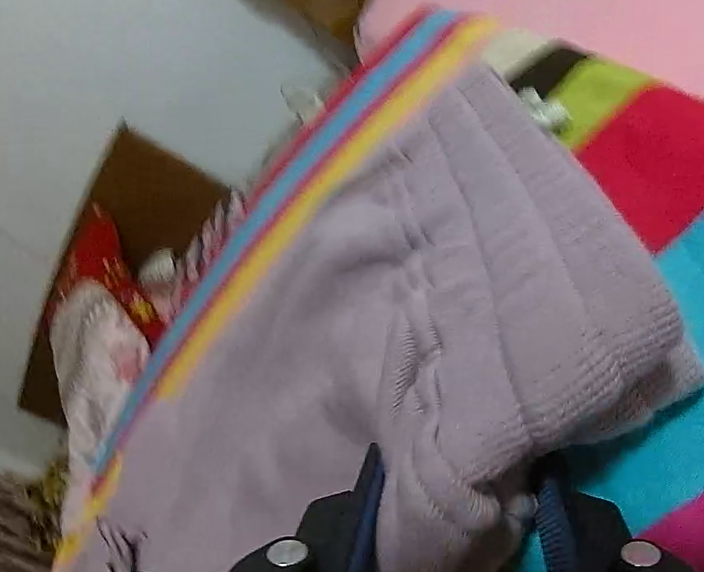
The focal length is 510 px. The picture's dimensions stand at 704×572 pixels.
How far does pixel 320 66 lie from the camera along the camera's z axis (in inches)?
60.69

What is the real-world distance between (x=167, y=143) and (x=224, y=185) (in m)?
0.254

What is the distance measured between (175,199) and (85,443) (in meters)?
0.903

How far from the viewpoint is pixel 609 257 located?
0.348 feet

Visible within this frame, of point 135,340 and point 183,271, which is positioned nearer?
point 135,340

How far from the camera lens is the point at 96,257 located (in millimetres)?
1566

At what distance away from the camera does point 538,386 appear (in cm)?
9.9

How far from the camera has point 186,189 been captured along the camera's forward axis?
1.686 metres

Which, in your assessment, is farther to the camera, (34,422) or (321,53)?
(34,422)

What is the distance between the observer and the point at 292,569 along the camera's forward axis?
76 millimetres

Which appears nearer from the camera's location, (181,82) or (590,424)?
(590,424)

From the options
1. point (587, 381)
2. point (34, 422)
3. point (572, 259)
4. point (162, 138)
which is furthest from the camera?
point (34, 422)

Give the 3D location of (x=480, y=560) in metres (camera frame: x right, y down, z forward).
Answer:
(0.027, 0.062, 0.100)

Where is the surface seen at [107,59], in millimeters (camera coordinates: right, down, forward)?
(-837, -746, 1421)

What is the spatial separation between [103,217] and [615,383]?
1.843 m

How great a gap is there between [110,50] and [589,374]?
1.762 metres

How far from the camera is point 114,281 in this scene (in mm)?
1512

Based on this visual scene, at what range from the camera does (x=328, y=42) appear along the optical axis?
1.502 m

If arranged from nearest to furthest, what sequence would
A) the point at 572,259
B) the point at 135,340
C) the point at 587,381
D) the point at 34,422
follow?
the point at 587,381 < the point at 572,259 < the point at 135,340 < the point at 34,422

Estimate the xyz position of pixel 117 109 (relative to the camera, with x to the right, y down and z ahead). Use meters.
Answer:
(-0.813, -0.597, 1.518)

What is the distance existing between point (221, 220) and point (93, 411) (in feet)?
2.506

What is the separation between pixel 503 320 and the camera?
0.391 ft

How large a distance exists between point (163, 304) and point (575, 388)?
63.04 inches
